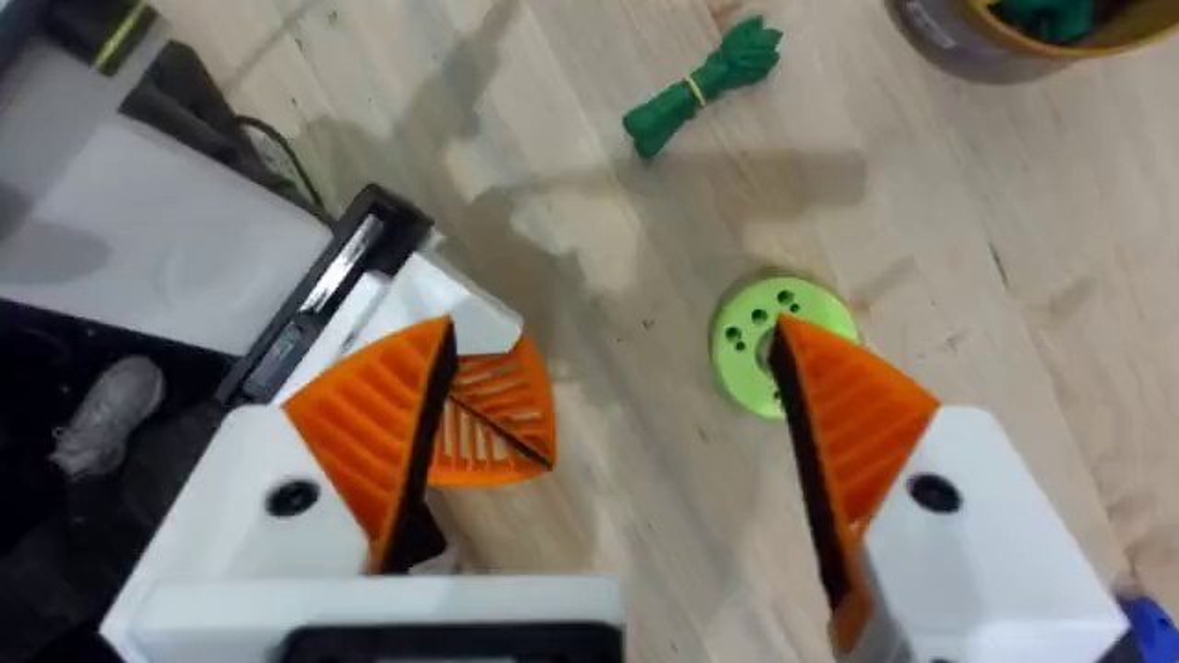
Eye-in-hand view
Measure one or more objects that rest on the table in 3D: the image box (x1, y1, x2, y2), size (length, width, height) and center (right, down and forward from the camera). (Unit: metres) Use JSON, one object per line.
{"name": "green bundle", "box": [623, 17, 783, 158], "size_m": [0.098, 0.031, 0.029], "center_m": [0.065, -0.142, 0.391]}
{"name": "lime green disc", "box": [711, 276, 858, 420], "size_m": [0.087, 0.074, 0.020], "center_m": [0.114, 0.003, 0.426]}

